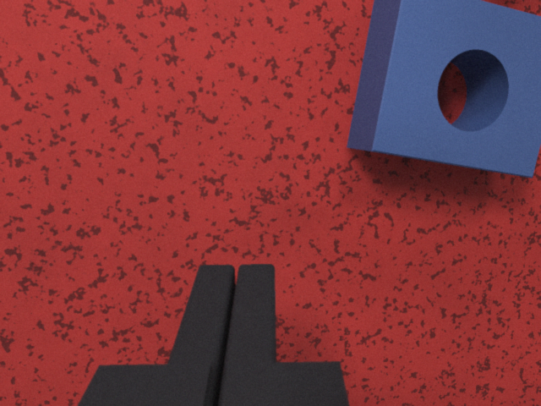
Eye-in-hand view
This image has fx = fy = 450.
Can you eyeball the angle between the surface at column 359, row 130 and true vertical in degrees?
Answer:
0°
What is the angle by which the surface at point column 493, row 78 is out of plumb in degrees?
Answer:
0°
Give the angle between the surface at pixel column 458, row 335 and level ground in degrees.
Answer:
0°
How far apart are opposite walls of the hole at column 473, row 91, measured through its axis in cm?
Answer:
2.7 cm
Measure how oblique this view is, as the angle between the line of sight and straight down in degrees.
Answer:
16°
